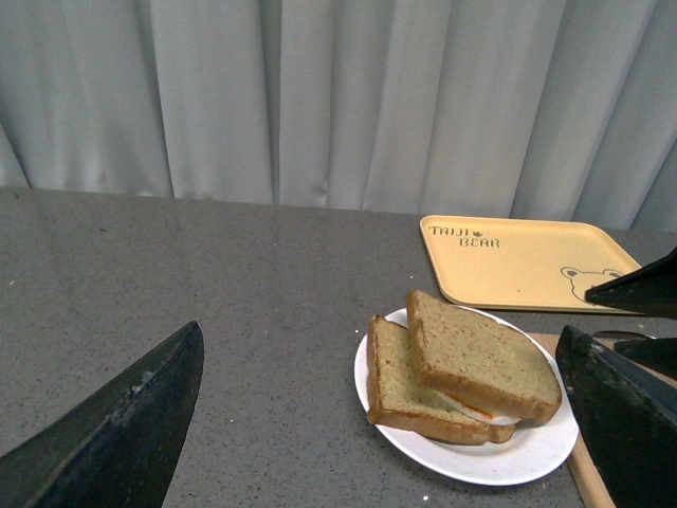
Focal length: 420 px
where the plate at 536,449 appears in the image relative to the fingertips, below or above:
Below.
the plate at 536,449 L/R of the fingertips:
Right.
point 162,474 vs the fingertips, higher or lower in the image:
Lower.
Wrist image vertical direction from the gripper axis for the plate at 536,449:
Down.
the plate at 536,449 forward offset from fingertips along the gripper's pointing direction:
0.142 meters.
